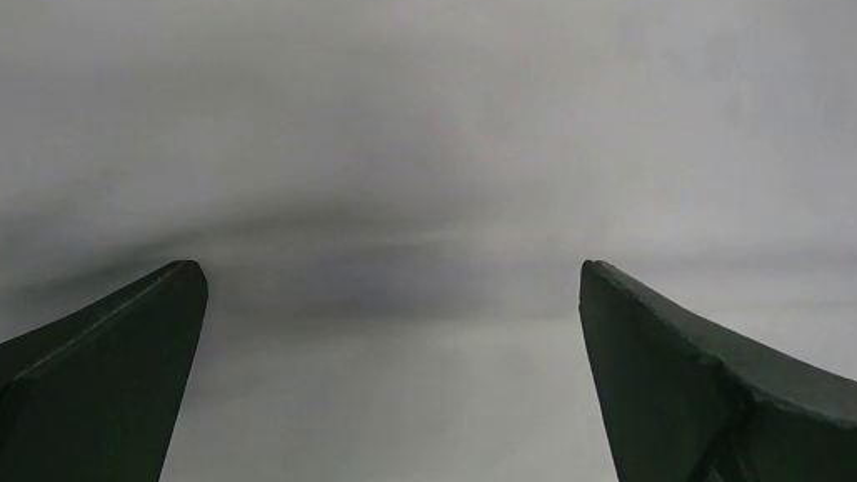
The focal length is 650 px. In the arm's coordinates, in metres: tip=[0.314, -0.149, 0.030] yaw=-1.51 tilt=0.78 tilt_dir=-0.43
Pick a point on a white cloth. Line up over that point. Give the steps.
White cloth: pixel (389, 44)
Spot straight below the gripper: (354, 247)
Gap right in the image ≈ 0.010 m
Gap up in the image ≈ 0.051 m
Image right, in the arm's axes = (cos(yaw), sin(yaw)) = (cos(-1.51), sin(-1.51)) = (0.061, -0.998)
Image up, in the arm's axes = (-sin(yaw), cos(yaw)) = (0.998, 0.061)
Move = gap right · image right + gap up · image up = 0.010 · (0.061, -0.998) + 0.051 · (0.998, 0.061) = (0.052, -0.007) m
Target = tip + move = (0.314, -0.149) + (0.052, -0.007) = (0.366, -0.156) m
Length of the move = √(0.052² + (-0.007)²) = 0.052 m
Lined up to begin with (within 0.02 m)? 0.052 ≥ 0.02, so no
